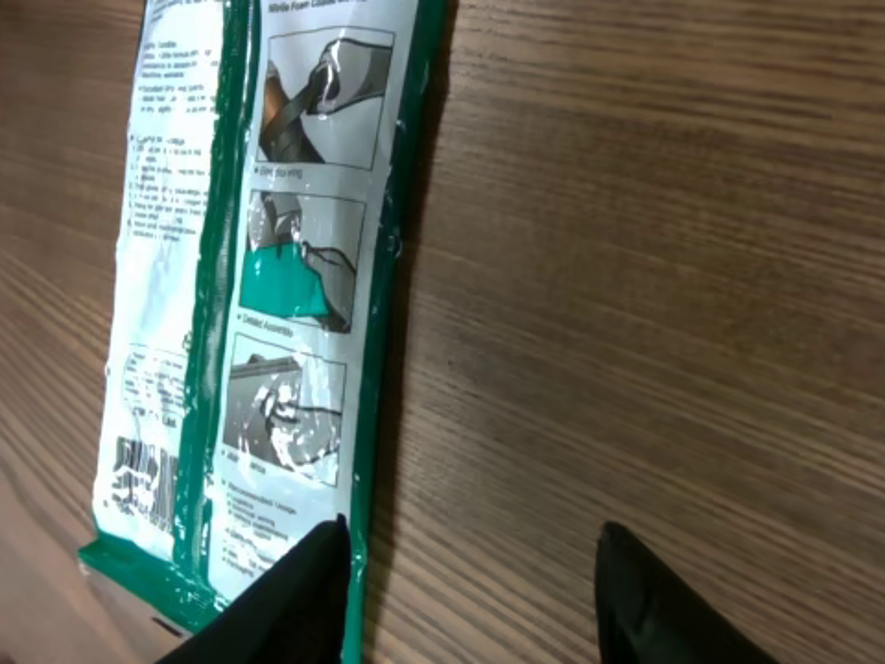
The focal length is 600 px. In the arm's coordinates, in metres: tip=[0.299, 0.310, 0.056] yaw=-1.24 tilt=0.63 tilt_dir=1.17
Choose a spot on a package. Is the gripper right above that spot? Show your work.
Package: at (283, 83)
Going straight down, the gripper lands at: (595, 460)
Offset right in the image ≈ -0.096 m
Offset up in the image ≈ 0.108 m
Image right, in the arm's axes = (cos(yaw), sin(yaw)) = (cos(-1.24), sin(-1.24)) = (0.325, -0.946)
Image up, in the arm's axes = (-sin(yaw), cos(yaw)) = (0.946, 0.325)
Move = offset right × image right + offset up × image up = -0.096 × (0.325, -0.946) + 0.108 × (0.946, 0.325) = (0.071, 0.126) m
Target = tip + move = (0.299, 0.310) + (0.071, 0.126) = (0.370, 0.436) m
Distance to move = √(0.071² + 0.126²) = 0.145 m
Lined up (within 0.02 m)? 0.145 ≥ 0.02, so no
